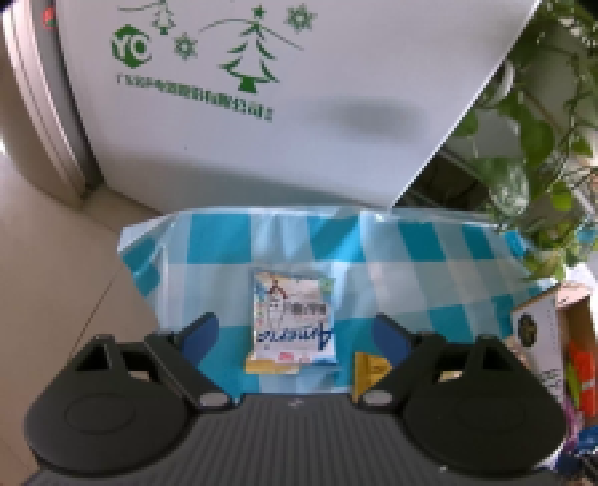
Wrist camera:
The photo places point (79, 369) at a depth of 2.5 inches.
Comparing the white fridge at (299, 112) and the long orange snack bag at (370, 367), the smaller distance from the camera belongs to the long orange snack bag.
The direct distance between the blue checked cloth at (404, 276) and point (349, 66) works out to 8.0 inches.
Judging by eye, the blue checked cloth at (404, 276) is 10.5 inches from the camera.
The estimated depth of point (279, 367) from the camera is 7.3 inches.
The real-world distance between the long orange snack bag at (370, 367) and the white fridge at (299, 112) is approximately 9.2 inches.
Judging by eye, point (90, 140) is 15.3 inches from the camera.
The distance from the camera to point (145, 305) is 18.1 inches.
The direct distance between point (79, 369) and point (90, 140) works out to 20.3 inches.
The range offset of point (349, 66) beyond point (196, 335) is 3.1 inches.
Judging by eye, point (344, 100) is 8.4 inches from the camera.
